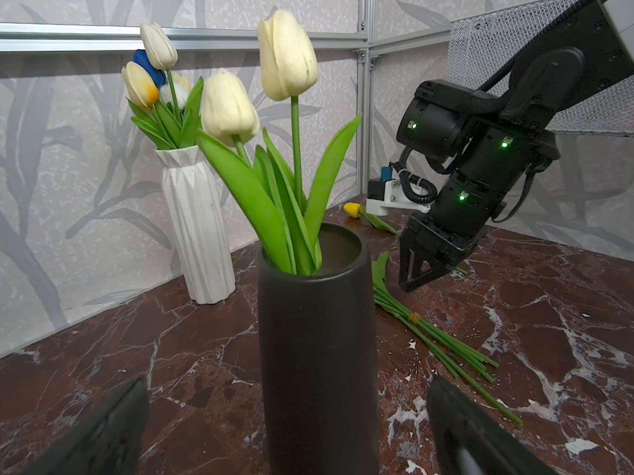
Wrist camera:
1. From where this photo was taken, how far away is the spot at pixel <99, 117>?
16.6 inches
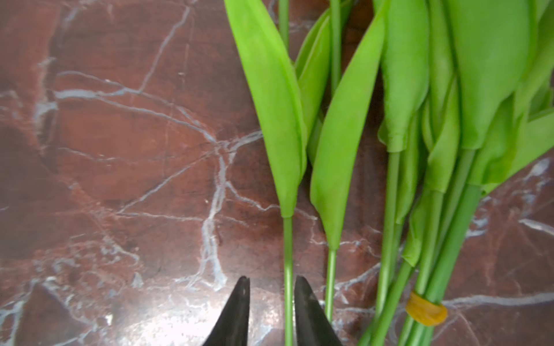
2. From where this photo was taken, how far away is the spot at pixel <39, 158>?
4.4 inches
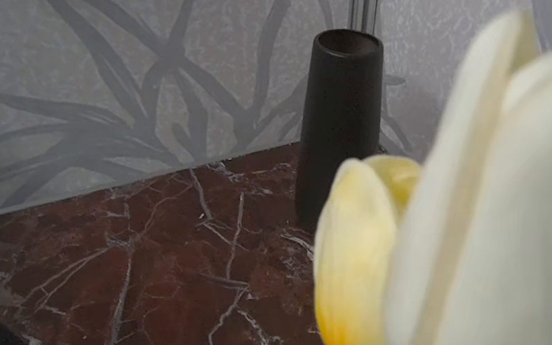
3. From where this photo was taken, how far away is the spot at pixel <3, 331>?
8.6 inches
